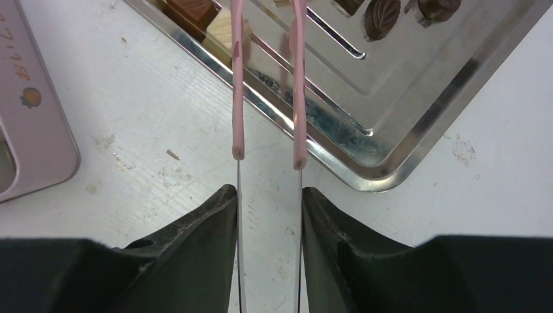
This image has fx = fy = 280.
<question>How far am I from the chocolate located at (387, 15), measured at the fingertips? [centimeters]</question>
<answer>16.8</answer>
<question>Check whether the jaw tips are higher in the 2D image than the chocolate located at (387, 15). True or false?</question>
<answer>False.</answer>
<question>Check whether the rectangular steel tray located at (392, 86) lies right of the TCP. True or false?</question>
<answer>True.</answer>
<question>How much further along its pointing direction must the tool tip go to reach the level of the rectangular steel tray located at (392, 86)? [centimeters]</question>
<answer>11.4</answer>
